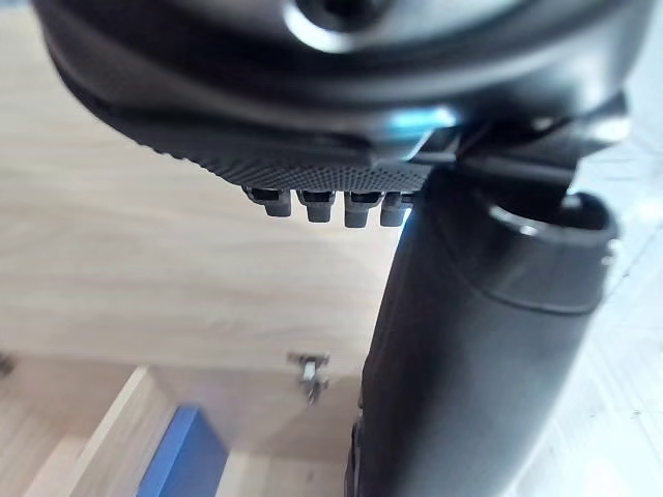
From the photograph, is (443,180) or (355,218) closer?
(443,180)

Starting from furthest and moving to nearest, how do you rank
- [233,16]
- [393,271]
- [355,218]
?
[355,218], [393,271], [233,16]

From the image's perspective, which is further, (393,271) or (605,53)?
(393,271)

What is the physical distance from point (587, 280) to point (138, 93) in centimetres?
6.3

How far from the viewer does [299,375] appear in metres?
0.427

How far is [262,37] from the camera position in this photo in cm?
3.6

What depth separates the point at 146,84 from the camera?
0.039 m

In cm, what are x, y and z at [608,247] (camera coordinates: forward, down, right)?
(3.8, -0.2, 3.2)

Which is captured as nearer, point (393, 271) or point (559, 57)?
point (559, 57)

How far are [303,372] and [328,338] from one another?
7.7 cm

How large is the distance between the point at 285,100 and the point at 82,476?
495mm

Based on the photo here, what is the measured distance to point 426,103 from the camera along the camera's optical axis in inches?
1.57

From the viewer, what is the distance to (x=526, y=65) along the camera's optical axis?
3.6 cm

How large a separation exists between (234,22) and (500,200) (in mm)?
41

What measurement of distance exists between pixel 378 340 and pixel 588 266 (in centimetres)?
3.9

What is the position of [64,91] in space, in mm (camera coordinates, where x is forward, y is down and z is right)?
(278, -159, -257)

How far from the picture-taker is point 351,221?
0.580 ft

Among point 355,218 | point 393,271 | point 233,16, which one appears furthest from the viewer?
point 355,218

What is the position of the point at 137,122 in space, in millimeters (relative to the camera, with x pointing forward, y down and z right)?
(44, -20, -30)

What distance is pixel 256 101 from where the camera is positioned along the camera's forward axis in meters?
0.040

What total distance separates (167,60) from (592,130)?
0.054 meters

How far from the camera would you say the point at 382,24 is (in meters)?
0.035

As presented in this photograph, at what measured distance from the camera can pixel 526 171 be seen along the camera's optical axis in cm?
4.3
